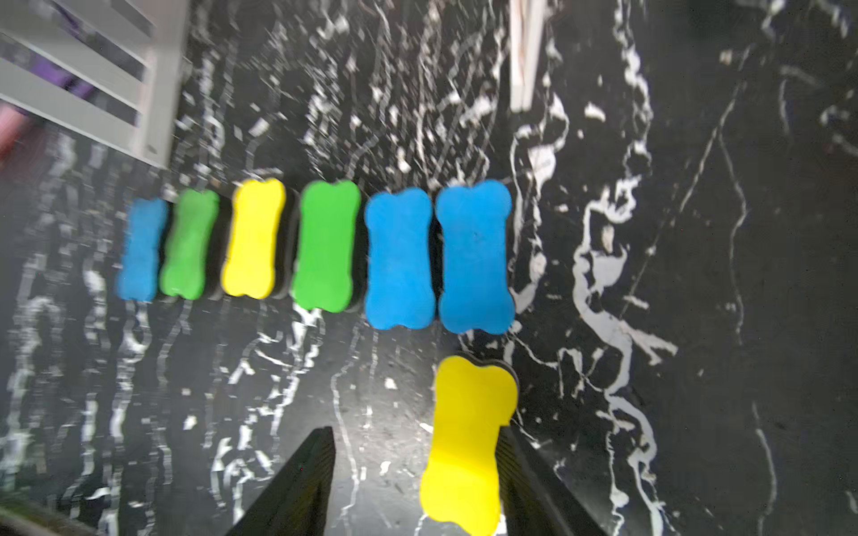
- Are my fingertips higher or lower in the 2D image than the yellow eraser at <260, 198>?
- In the 2D image, the fingertips appear lower than the yellow eraser at <260, 198>.
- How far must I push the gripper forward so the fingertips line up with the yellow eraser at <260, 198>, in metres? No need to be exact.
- I'd say 0.13 m.
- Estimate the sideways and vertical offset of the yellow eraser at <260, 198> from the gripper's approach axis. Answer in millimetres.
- It's 102 mm left and 41 mm up in the gripper's frame.
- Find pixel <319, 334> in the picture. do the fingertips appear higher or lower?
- The fingertips are lower in the picture.
